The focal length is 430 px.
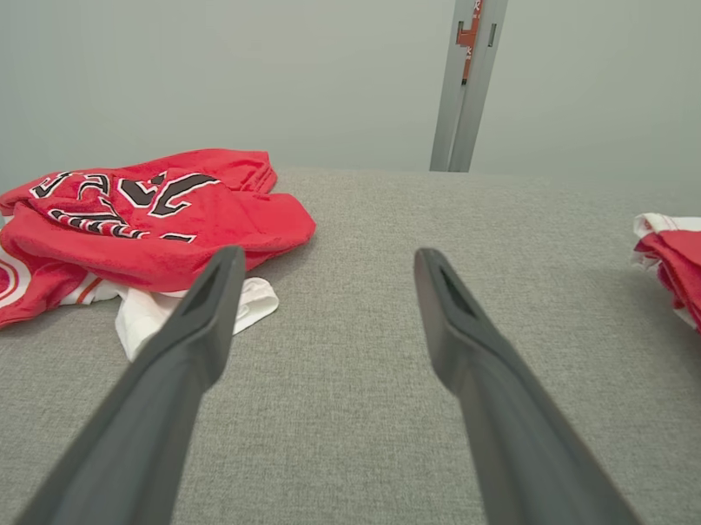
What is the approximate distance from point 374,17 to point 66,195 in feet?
1.792

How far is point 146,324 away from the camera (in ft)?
0.732

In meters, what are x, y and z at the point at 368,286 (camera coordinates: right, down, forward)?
(0.012, 0.016, 0.295)

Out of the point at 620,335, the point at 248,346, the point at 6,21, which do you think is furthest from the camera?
the point at 6,21

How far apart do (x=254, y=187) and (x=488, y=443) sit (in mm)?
354

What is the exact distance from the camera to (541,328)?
10.76 inches

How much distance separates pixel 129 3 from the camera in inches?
24.25

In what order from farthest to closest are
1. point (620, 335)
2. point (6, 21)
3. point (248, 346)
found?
point (6, 21) > point (620, 335) > point (248, 346)

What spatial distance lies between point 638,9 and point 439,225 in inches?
23.51

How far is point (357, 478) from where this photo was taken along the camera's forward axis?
0.198 metres

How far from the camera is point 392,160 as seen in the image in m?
0.784

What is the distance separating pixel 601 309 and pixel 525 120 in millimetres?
562

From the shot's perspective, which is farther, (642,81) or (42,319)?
(642,81)

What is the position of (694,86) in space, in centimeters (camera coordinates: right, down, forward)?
(58.4, -30.0, 72.8)

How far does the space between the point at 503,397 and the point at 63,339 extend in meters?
0.267

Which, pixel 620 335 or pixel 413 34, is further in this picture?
pixel 413 34

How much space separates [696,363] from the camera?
260 millimetres

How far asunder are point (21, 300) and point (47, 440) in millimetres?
102

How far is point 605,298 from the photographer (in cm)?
30.0

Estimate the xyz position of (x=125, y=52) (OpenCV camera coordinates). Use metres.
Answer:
(-0.377, -0.354, 0.657)

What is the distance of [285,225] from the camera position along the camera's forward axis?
12.51 inches

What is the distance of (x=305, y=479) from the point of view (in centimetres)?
19.6

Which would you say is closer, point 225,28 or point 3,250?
point 3,250
